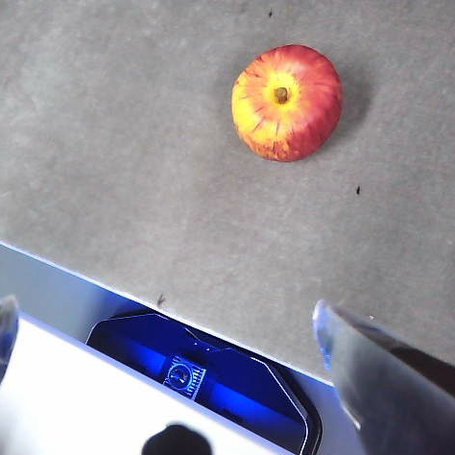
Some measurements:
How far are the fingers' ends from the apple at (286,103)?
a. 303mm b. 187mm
b.
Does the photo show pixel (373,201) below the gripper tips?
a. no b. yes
a.
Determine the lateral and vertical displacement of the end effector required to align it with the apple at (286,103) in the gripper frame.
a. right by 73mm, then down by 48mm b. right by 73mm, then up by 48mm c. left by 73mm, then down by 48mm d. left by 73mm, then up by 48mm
b.
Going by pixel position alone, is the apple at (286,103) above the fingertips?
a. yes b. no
a.
